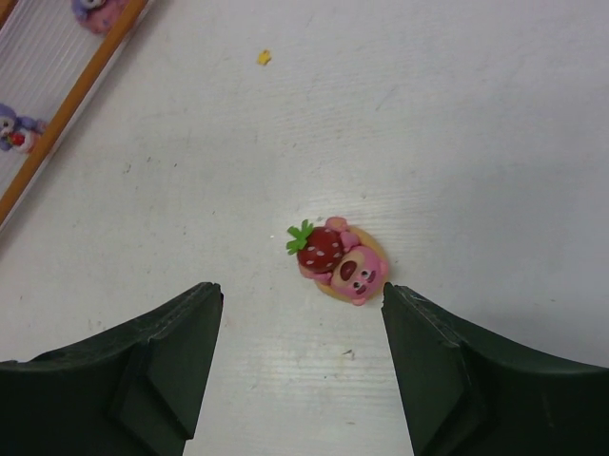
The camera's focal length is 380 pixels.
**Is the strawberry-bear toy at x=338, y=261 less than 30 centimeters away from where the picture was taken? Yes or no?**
Yes.

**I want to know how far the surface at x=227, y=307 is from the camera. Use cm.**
Depth: 30.7 centimeters.

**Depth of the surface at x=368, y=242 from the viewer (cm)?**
Close to 26.0 centimeters.

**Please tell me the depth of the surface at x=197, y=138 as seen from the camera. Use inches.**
Looks like 13.2 inches.

